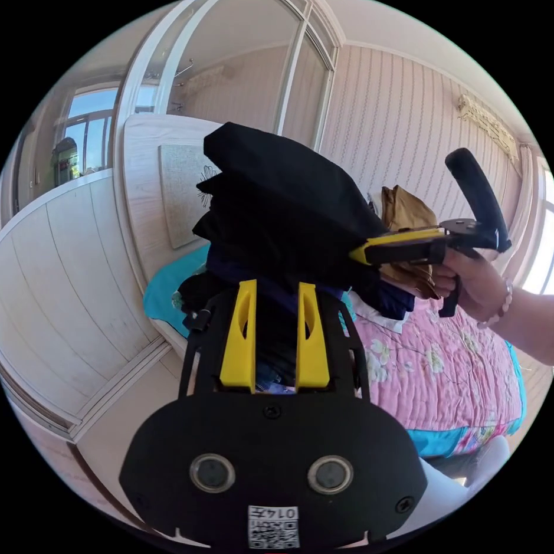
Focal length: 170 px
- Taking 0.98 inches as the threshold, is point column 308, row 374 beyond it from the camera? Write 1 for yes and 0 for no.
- 1
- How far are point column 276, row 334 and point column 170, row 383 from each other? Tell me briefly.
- They're about 38.6 inches apart.
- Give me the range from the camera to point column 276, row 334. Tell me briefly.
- I'd say 9.9 inches.
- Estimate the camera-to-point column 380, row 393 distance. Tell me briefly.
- 12.3 inches or so.
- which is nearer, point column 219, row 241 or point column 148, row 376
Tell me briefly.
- Point column 219, row 241 is in front.
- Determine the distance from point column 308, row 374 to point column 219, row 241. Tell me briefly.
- The distance is about 9.5 inches.
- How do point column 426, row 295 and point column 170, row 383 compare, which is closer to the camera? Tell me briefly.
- It looks like point column 426, row 295 is nearer.
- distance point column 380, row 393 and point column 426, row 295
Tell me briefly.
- I get 12.5 inches.
